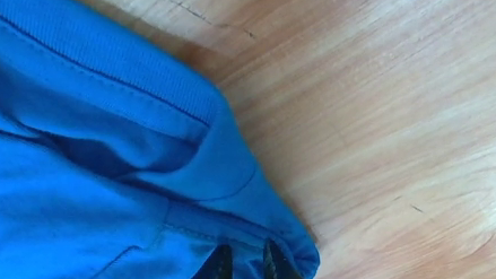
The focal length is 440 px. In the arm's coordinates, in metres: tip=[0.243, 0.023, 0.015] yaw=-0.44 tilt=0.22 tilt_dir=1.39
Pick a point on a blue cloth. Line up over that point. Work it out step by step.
Blue cloth: at (74, 172)
Spot straight below the gripper: (248, 255)
Error right in the picture ≈ -0.050 m
Error up in the picture ≈ 0.036 m
Picture right, in the arm's axes = (cos(yaw), sin(yaw)) = (cos(-0.44), sin(-0.44)) = (0.905, -0.426)
Picture up, in the arm's axes = (-sin(yaw), cos(yaw)) = (0.426, 0.905)
Move = error right · picture right + error up · picture up = -0.050 · (0.905, -0.426) + 0.036 · (0.426, 0.905) = (-0.030, 0.054) m
New position = tip + move = (0.243, 0.023) + (-0.030, 0.054) = (0.213, 0.077) m
Distance to move = √((-0.030)² + 0.054²) = 0.062 m
Lined up already (within 0.02 m)? 0.062 ≥ 0.02, so no
